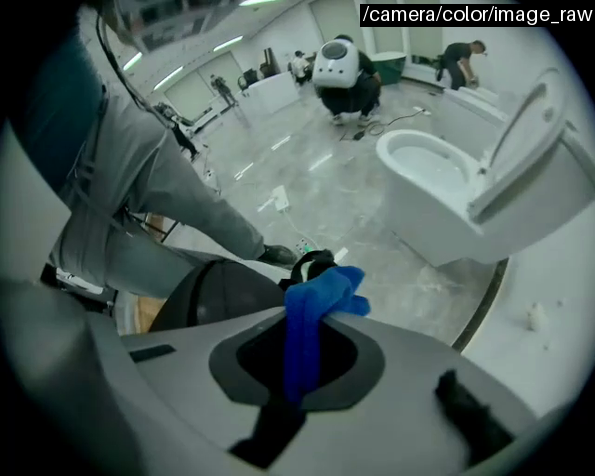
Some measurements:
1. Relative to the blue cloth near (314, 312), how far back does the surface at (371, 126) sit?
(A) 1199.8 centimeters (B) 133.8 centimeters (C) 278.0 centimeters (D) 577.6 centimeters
(B)
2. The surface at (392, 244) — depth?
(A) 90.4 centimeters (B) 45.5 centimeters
(A)
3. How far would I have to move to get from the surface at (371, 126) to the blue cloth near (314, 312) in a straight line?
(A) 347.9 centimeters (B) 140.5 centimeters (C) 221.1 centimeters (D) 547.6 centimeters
(C)
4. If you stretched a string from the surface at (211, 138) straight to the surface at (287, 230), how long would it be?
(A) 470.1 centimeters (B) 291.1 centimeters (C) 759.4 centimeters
(B)
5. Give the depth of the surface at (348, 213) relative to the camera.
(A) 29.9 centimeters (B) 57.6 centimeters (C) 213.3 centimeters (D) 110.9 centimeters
(D)
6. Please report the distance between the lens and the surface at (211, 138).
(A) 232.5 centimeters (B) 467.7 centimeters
(A)
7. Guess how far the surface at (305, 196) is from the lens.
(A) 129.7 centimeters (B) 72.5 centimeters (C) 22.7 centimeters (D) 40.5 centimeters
(A)
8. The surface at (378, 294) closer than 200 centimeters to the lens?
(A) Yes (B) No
(A)
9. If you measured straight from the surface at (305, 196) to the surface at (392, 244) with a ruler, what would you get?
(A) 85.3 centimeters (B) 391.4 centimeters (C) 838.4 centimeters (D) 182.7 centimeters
(A)
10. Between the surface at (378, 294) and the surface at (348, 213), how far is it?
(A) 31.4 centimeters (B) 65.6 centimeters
(B)
